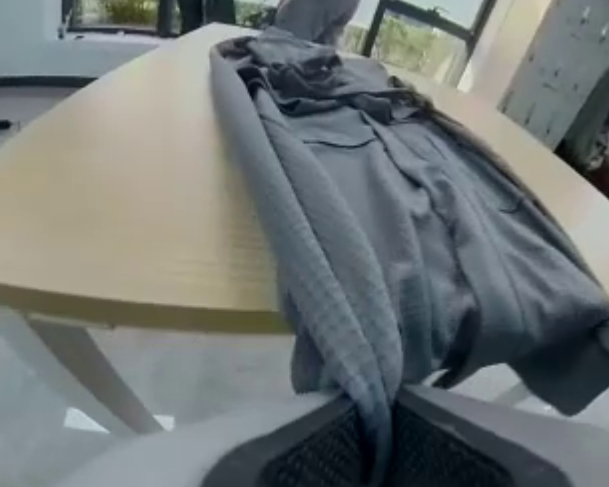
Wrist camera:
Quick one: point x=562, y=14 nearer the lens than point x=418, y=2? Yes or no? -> yes
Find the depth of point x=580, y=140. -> ~2.12 m
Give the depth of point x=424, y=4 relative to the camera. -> ~1.94 m
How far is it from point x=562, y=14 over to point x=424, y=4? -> ~1.09 m
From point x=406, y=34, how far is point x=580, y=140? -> ~2.04 m
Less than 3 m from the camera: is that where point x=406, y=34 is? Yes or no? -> yes
